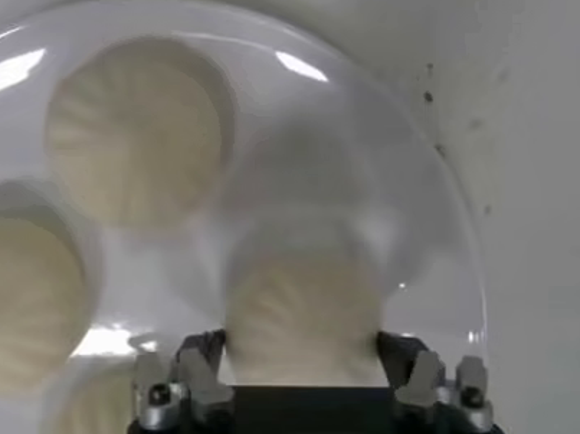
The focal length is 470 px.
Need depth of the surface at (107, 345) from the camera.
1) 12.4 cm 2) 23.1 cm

2

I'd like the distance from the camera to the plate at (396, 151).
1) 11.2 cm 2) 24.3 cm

2

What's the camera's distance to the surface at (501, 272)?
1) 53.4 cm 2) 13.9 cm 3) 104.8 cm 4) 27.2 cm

4

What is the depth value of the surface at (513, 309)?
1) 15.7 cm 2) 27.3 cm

2

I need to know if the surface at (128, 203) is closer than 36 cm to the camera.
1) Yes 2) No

1

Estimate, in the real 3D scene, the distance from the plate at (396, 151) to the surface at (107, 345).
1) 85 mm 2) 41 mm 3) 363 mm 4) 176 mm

4

